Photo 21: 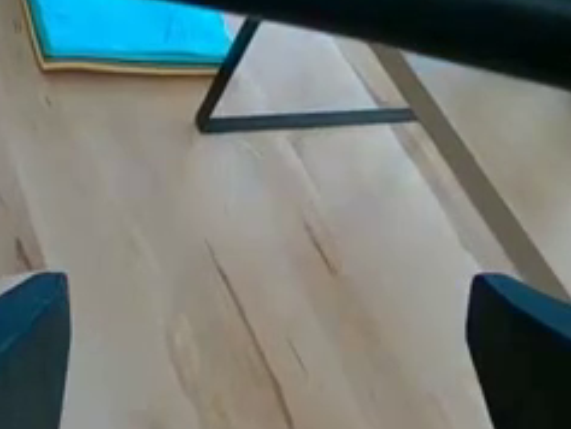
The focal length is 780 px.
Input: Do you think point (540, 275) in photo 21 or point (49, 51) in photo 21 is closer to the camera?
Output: point (540, 275) in photo 21
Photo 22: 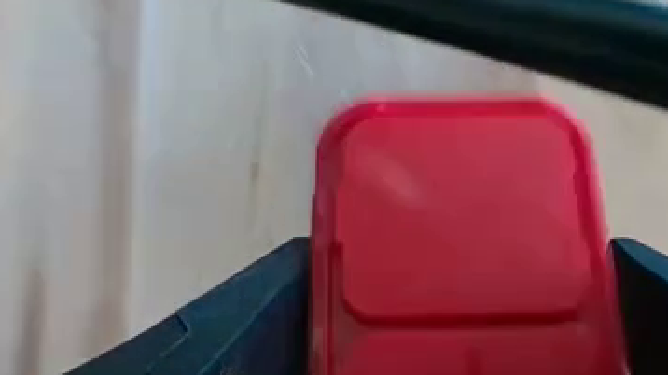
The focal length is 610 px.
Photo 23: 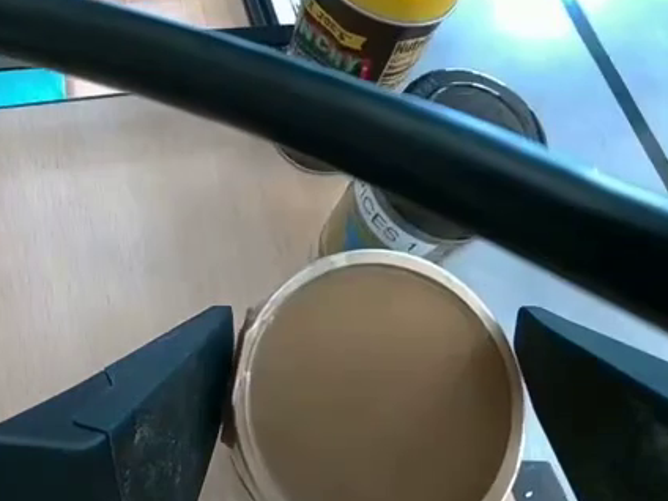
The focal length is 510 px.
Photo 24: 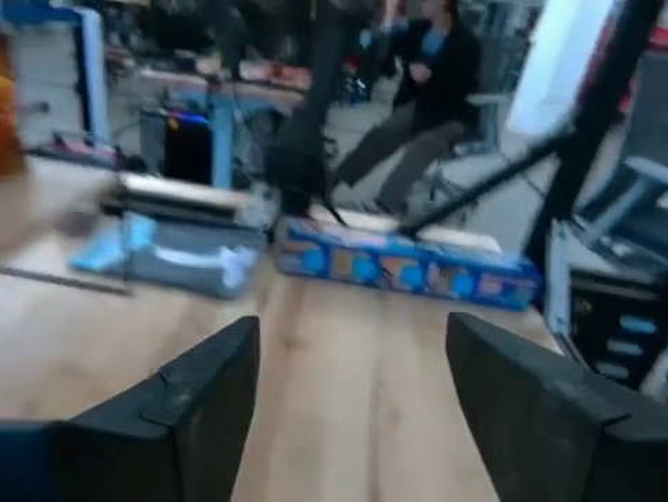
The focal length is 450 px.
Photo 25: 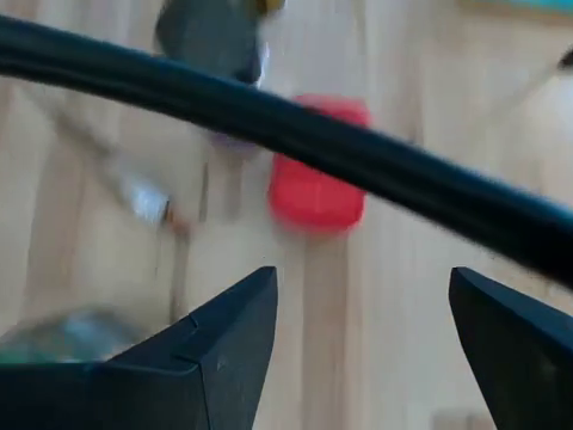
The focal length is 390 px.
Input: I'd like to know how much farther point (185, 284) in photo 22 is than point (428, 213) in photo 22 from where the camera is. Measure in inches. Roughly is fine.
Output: around 3 inches
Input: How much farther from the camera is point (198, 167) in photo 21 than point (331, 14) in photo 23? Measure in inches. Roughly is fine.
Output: 11 inches
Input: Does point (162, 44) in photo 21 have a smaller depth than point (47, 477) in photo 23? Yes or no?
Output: no
